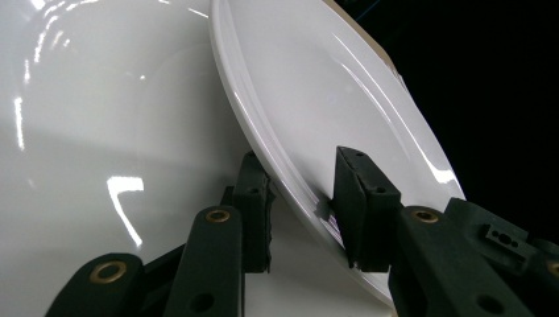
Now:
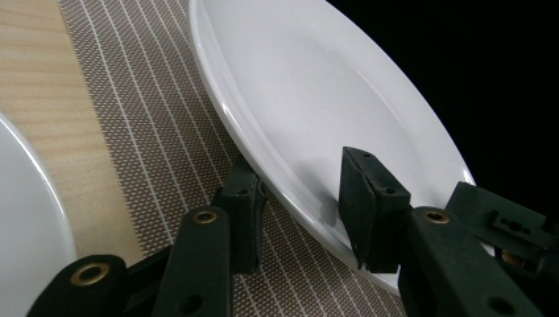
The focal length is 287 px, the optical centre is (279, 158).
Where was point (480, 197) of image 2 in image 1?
moved
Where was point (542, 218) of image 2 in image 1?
on the gripper
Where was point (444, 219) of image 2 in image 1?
on the gripper
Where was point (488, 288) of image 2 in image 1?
on the gripper
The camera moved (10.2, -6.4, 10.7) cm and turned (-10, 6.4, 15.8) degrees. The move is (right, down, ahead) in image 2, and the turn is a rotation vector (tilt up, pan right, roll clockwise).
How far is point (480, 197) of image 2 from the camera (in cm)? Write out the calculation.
Match in image 1: it moved, so can't triangulate
Depth ≈ 14.8 cm
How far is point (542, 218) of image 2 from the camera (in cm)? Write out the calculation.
Match in image 1: it moves with the camera, so can't triangulate
Depth ≈ 14.0 cm
